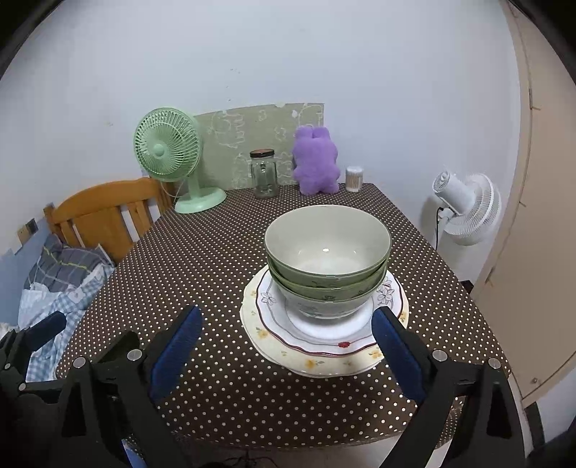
Less than 10 centimeters between the lens and the stacked plates located at column 317, row 346?
1) Yes
2) No

2) No

I'm trying to tell which is farther from the camera, the stacked bowls located at column 328, row 263 or the spot at column 423, row 100.
1) the spot at column 423, row 100
2) the stacked bowls located at column 328, row 263

1) the spot at column 423, row 100

Estimate the depth separation of the spot at column 254, row 257 relative to the spot at column 248, row 414.
1) 22.4 centimeters
2) 31.4 centimeters

1) 22.4 centimeters

I want to know how far the spot at column 421, row 281 is from the camera.
1) 31.0 centimeters
2) 101.2 centimeters
3) 56.0 centimeters

1) 31.0 centimeters

If I'm looking through this camera, how far away is the spot at column 436, row 240?
1) 43.1 centimeters
2) 104.8 centimeters
3) 67.2 centimeters

3) 67.2 centimeters

How far is the spot at column 389, row 230 beyond the spot at column 281, row 408 as seen from the camera?
1) 18.2 centimeters
2) 26.9 centimeters
3) 39.8 centimeters

2) 26.9 centimeters

